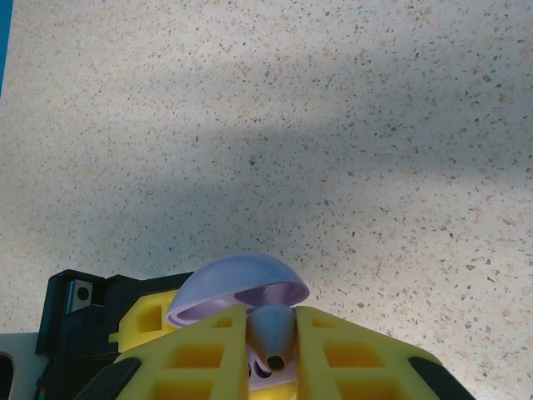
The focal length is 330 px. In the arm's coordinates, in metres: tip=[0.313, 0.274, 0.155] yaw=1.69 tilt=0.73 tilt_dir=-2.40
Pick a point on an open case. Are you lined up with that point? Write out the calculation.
Open case: at (237, 283)
Spot straight below the gripper: (370, 275)
Offset right in the image ≈ -0.010 m
Offset up in the image ≈ 0.011 m (as if seen from straight overhead; perspective puts the point's pixel below the landing spot)
Image right, in the arm's axes = (cos(yaw), sin(yaw)) = (cos(1.69), sin(1.69)) = (-0.119, 0.993)
Image up, in the arm's axes = (-sin(yaw), cos(yaw)) = (-0.993, -0.119)
Move = offset right × image right + offset up × image up = -0.010 × (-0.119, 0.993) + 0.011 × (-0.993, -0.119) = (-0.010, -0.011) m
New position = tip + move = (0.313, 0.274) + (-0.010, -0.011) = (0.303, 0.263) m
Distance to move = √((-0.010)² + (-0.011)²) = 0.015 m
Lined up (within 0.02 m)? 0.015 < 0.02, so yes
